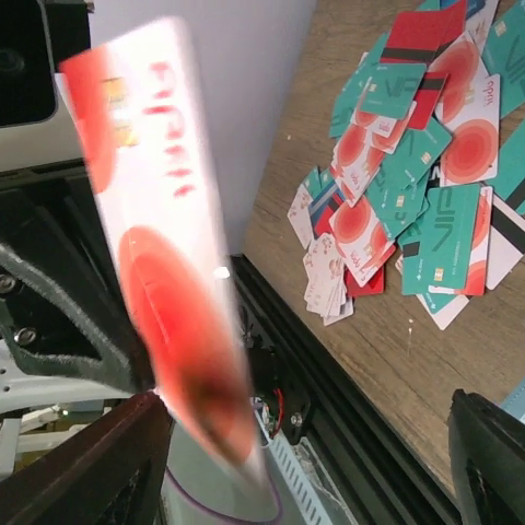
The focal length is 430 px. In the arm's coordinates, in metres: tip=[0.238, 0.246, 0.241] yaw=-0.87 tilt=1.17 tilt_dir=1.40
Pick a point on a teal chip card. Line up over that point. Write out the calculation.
Teal chip card: pixel (395, 82)
Going straight down, the gripper lands at: (308, 416)
Error right in the image: about -0.159 m (as if seen from straight overhead; perspective puts the point's pixel right of the landing spot)
Error up in the image: about 0.321 m
Image right, in the arm's axes = (cos(yaw), sin(yaw)) = (cos(-0.87), sin(-0.87)) = (0.645, -0.764)
Image up, in the arm's axes = (-sin(yaw), cos(yaw)) = (0.764, 0.645)
Move = error right * image right + error up * image up = -0.159 * (0.645, -0.764) + 0.321 * (0.764, 0.645) = (0.143, 0.329) m
Target = tip + move = (0.238, 0.246) + (0.143, 0.329) = (0.381, 0.575) m
Distance to move = sqrt(0.143^2 + 0.329^2) = 0.359 m
Lined up before the move (within 0.02 m)? 0.359 >= 0.02, so no
